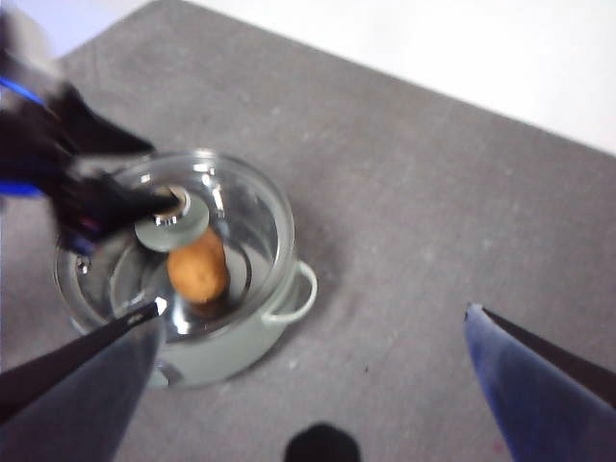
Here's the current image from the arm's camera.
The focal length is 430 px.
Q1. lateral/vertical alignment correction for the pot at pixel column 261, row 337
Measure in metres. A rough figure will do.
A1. 0.06 left and 0.19 down

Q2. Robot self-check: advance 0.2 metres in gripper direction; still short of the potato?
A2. yes

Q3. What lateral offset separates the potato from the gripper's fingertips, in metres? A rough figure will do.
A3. 0.12 left

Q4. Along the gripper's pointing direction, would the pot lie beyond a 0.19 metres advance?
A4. yes

